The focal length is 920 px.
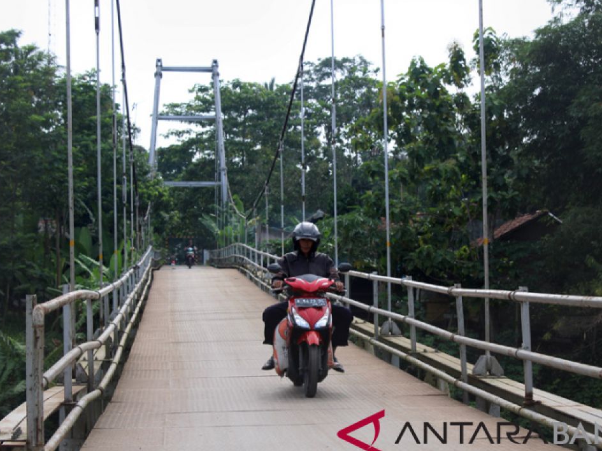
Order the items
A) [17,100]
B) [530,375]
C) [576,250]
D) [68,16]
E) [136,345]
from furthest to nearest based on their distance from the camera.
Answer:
[17,100] > [576,250] > [136,345] > [68,16] > [530,375]

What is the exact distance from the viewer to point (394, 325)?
9.95 meters

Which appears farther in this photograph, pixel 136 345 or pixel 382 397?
pixel 136 345

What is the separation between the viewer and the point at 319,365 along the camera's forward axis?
283 inches

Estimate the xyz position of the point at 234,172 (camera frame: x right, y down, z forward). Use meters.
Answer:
(-3.65, -2.92, 50.94)

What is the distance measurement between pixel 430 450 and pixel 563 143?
15.5 metres

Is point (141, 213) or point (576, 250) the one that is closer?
point (576, 250)

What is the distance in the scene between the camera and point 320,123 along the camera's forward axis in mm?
44225

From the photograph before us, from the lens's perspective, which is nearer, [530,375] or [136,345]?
[530,375]

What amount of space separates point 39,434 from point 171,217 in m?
46.8

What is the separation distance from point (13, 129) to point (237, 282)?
26.7ft

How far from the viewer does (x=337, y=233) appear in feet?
65.5

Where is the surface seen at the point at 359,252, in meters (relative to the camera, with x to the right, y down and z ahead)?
(1.30, 0.61, 20.31)

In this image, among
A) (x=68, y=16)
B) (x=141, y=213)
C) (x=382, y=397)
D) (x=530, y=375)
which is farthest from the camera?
(x=141, y=213)

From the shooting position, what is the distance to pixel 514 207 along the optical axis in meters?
19.6

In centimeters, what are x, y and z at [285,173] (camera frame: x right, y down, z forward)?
(-60, -207, 3645)

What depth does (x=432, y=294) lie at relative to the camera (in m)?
24.8

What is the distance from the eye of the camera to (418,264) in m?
19.7

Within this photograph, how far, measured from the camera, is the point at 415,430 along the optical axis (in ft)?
18.7

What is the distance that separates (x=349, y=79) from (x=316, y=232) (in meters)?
32.4

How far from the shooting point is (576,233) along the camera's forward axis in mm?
18371

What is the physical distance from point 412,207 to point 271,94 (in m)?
28.8

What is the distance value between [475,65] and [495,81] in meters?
0.92
